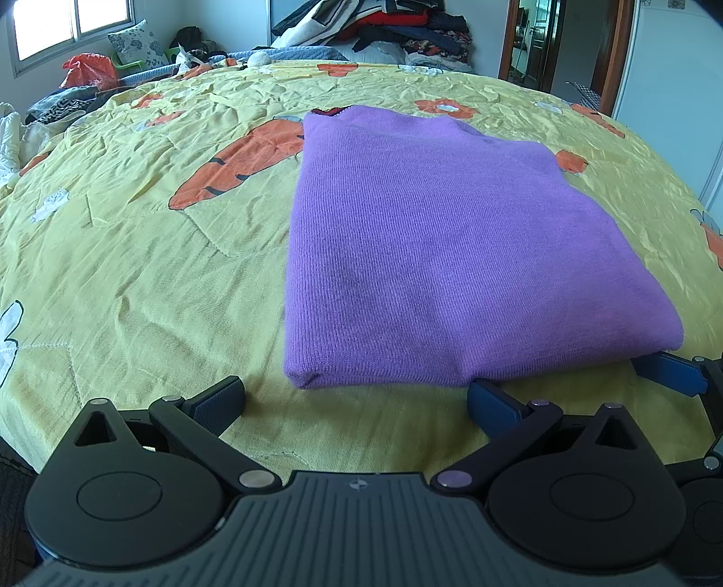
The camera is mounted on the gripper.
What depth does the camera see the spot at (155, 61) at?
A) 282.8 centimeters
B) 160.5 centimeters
B)
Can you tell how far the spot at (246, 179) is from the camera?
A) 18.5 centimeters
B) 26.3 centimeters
B)
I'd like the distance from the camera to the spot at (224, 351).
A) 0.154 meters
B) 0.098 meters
A)
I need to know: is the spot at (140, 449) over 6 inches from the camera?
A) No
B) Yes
A)
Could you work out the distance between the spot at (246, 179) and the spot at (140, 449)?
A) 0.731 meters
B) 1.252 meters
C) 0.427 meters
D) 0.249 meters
D)
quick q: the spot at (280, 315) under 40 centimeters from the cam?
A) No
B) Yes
B)
